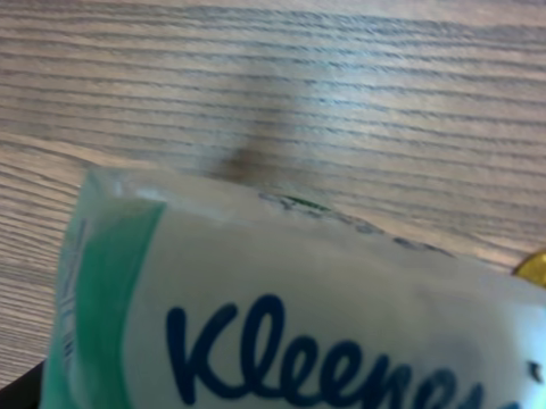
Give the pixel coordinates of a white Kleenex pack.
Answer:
(349, 284)

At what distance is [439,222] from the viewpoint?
197 mm

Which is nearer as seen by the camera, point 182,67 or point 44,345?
point 182,67

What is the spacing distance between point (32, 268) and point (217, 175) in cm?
11.8

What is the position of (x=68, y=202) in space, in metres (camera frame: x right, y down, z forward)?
(-0.109, -0.001, 0.192)

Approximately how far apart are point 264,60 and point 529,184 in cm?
14.9

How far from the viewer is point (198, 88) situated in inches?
7.16

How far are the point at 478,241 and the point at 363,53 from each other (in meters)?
0.12

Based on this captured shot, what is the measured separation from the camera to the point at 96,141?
187 mm

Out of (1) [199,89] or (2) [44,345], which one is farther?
(2) [44,345]

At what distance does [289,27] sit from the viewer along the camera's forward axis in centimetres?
17.7

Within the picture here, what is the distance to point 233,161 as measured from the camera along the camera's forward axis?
189 mm

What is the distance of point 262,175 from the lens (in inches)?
7.51

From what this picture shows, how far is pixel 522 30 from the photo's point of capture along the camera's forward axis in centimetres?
17.8

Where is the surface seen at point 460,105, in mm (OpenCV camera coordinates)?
(92, -49, 185)

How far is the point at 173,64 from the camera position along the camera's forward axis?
179 millimetres

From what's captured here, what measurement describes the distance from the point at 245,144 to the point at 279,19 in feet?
0.20
